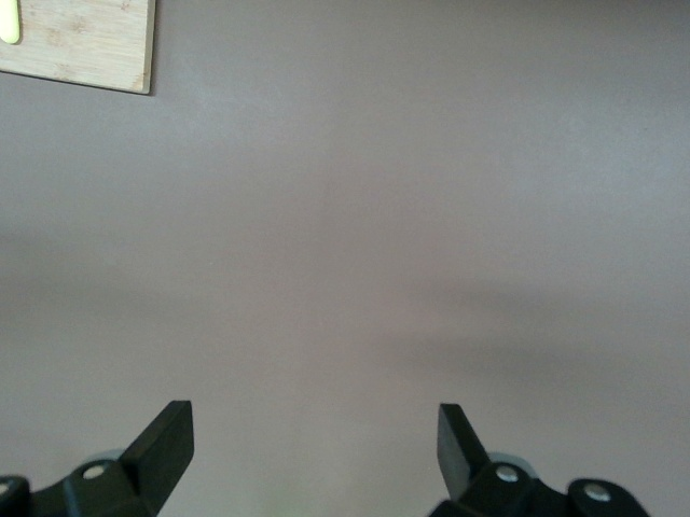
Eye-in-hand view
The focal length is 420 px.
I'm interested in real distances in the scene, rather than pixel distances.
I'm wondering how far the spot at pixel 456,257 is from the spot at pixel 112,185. The Euclidean distance from the spot at pixel 112,185 to the spot at pixel 456,257 measures 466 mm.
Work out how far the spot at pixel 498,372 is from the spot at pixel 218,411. The actual distance between the spot at pixel 498,372 and the spot at pixel 218,411 is close to 410 mm.
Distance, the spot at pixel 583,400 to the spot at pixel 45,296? Taking depth into account, the spot at pixel 583,400 and the spot at pixel 45,296 are 778 mm apart.
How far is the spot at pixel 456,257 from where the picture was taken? In camera coordinates, the spot at pixel 456,257 has a depth of 555 mm.
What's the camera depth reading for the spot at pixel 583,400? The spot at pixel 583,400 appears at a camera distance of 590 mm.
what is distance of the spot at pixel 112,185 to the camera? From the lens, the spot at pixel 112,185 is about 549 mm away.
